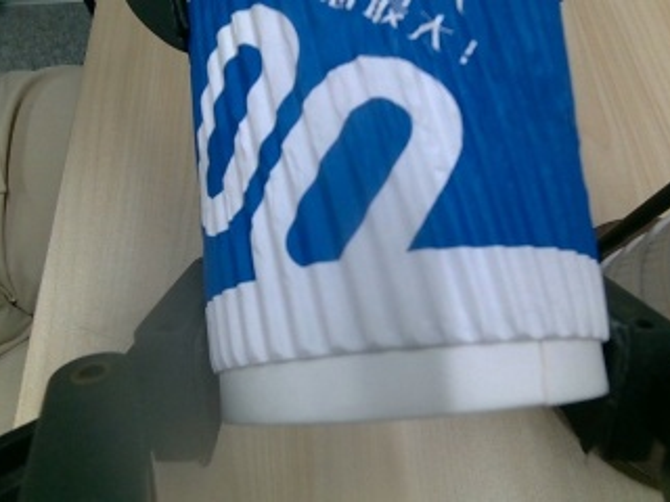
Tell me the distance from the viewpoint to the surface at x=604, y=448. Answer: Somewhere near 2.8 inches.
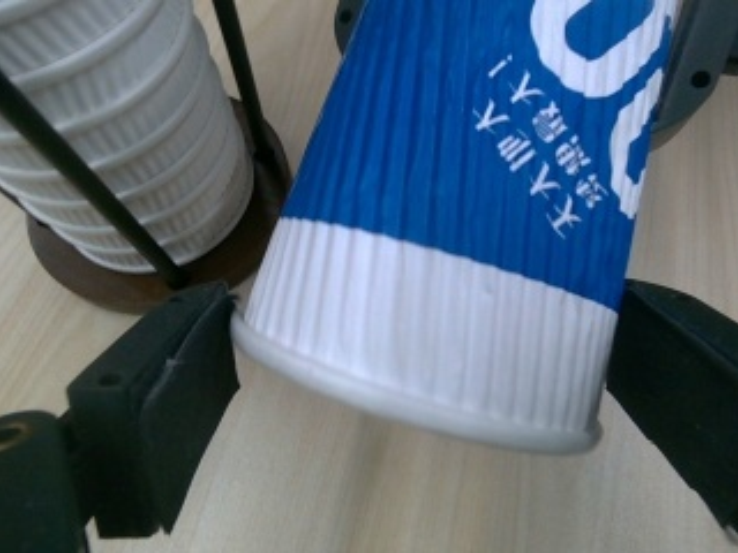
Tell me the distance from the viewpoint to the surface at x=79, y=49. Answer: Somewhere near 4.3 inches.
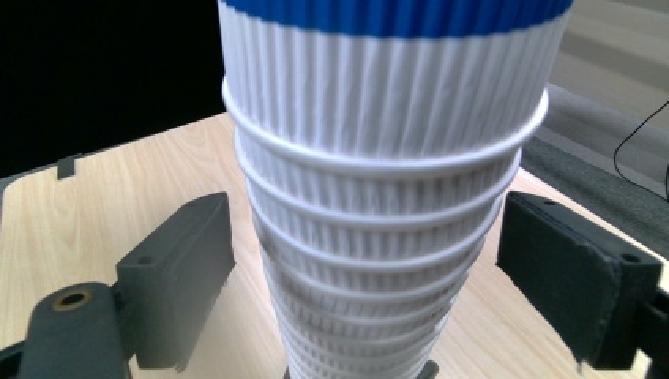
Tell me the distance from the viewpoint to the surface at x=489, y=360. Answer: Somewhere near 11.4 inches.
